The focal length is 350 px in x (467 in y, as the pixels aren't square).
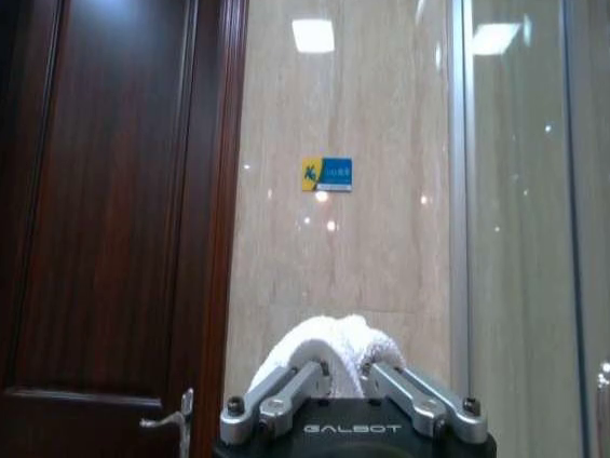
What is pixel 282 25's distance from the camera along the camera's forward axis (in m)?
0.915

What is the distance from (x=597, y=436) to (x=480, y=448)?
357mm

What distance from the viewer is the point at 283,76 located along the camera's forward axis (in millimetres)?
895

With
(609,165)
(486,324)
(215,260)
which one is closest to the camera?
(609,165)

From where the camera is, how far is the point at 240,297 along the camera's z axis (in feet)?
2.736

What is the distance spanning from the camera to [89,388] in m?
0.946

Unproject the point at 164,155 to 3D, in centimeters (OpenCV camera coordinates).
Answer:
(-39.2, -15.6, 100.8)

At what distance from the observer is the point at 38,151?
3.444 feet

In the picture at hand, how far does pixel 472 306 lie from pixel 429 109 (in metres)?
0.366

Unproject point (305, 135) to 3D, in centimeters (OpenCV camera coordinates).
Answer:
(0.2, -17.3, 87.0)

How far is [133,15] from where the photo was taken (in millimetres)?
1078

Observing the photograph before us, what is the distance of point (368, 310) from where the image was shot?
0.796 m

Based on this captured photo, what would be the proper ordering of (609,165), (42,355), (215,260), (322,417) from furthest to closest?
(42,355)
(215,260)
(609,165)
(322,417)

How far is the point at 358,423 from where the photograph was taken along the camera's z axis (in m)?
0.128

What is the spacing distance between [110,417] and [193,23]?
0.852 m

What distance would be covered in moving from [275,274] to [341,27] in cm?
49.8

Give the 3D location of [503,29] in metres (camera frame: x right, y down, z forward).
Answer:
(0.467, -0.351, 0.801)

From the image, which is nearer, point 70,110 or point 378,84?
point 378,84

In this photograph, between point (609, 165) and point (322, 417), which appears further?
point (609, 165)

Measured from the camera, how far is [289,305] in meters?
0.817

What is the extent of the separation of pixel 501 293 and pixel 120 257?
0.971m

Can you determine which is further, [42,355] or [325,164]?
[42,355]

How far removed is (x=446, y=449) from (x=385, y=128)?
2.587 feet
